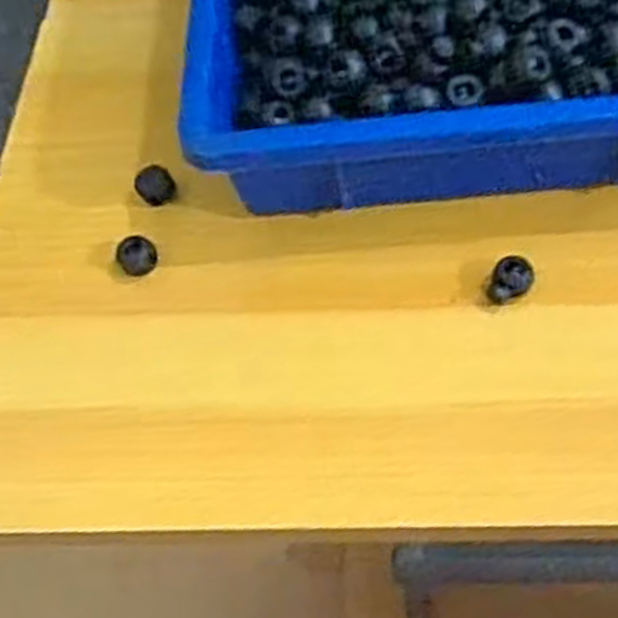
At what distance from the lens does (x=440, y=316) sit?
15.86 inches

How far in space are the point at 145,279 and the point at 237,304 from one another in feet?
0.153

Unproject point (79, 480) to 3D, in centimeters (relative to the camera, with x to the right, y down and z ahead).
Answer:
(-8.8, 6.7, 38.0)

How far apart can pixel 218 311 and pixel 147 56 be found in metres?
0.172

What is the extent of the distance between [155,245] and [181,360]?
6.6 cm

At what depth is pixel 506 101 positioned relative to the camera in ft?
1.326

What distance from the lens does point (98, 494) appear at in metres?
0.376

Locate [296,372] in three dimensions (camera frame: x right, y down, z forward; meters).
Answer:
(-0.004, 0.027, 0.400)

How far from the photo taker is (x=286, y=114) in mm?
435

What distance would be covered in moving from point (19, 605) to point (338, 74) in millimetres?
645

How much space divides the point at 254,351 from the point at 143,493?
0.075 meters

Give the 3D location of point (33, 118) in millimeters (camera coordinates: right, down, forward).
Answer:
(-136, -93, 516)

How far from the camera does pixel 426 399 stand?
0.384 meters

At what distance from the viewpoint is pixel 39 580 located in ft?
2.885

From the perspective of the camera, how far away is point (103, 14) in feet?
1.801

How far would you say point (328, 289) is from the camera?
42.8cm

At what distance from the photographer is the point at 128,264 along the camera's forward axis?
444 millimetres
